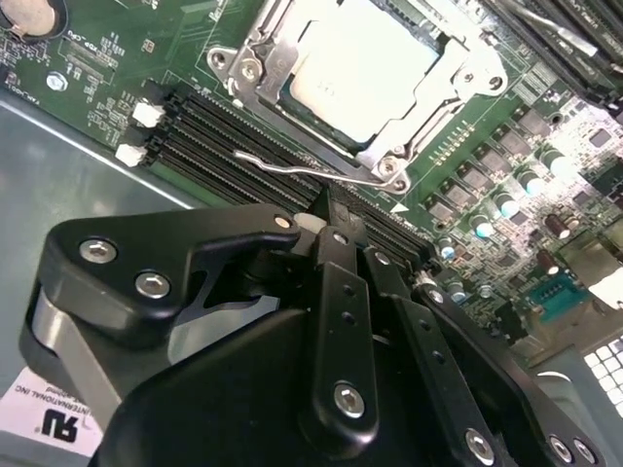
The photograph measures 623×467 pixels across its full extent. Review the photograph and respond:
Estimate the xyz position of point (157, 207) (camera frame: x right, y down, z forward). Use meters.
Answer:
(-0.071, -0.011, 0.179)

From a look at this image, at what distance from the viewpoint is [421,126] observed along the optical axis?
159 millimetres

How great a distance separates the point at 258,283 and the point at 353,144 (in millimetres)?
82

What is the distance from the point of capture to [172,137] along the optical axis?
0.17 metres

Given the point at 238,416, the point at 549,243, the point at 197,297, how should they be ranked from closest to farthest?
the point at 238,416 < the point at 197,297 < the point at 549,243

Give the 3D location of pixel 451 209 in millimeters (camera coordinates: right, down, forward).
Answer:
(66, -10, 181)

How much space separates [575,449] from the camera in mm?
82

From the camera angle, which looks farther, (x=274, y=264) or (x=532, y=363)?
(x=532, y=363)

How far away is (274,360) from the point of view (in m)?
0.07

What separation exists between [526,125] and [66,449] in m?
0.19

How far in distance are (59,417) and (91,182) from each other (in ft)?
0.36

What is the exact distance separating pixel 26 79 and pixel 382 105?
0.15m

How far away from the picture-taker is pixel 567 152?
169 millimetres

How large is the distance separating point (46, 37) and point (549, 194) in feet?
0.74

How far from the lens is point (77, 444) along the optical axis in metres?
0.10

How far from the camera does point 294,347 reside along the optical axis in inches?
3.14

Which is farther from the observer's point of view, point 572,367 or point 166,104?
point 572,367

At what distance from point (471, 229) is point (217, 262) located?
142mm

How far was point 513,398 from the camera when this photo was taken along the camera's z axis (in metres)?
0.09

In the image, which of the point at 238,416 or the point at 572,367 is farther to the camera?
the point at 572,367

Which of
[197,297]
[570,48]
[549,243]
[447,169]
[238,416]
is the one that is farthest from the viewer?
[549,243]

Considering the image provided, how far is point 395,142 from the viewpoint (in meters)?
0.16

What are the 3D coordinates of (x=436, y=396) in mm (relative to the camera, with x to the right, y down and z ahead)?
(24, 32, 74)
